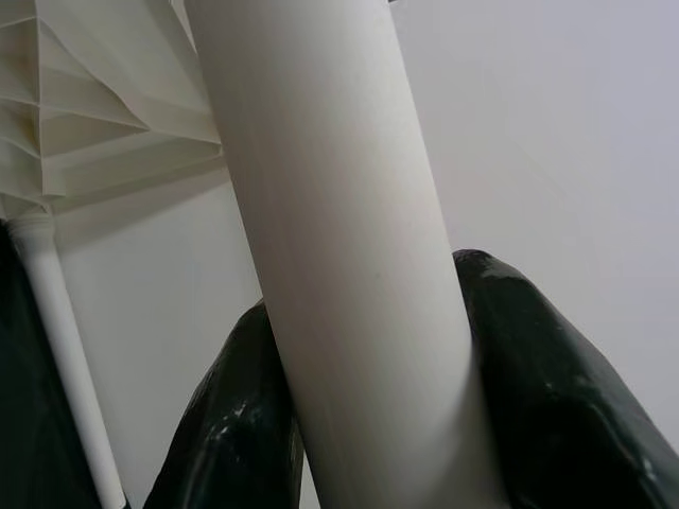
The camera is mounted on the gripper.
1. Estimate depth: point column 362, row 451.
Approximately 63 millimetres
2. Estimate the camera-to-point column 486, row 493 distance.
Approximately 62 millimetres
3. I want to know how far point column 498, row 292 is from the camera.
Approximately 67 millimetres
